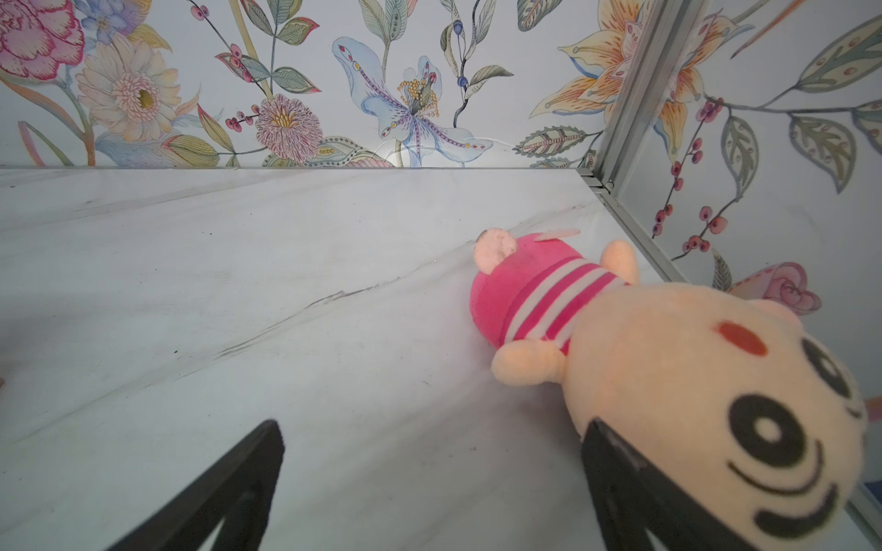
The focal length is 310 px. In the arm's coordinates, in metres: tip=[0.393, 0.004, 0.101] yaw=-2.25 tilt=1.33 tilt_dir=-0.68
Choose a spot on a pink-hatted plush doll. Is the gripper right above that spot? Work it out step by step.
Pink-hatted plush doll: pixel (667, 381)
Going straight down, the gripper lands at: (423, 518)
Gap right in the picture ≈ 0.094 m
Gap up in the picture ≈ 0.023 m
Picture right, in the arm's axes = (cos(yaw), sin(yaw)) = (cos(-2.25), sin(-2.25)) = (-0.628, -0.778)
Picture up, in the arm's axes = (-sin(yaw), cos(yaw)) = (0.778, -0.628)
Move = gap right * picture right + gap up * picture up = 0.094 * (-0.628, -0.778) + 0.023 * (0.778, -0.628) = (-0.041, -0.088) m
Target = tip + move = (0.393, 0.004) + (-0.041, -0.088) = (0.352, -0.084) m
Distance to move = sqrt((-0.041)^2 + (-0.088)^2) = 0.097 m
Lined up (within 0.02 m)? 0.097 >= 0.02, so no
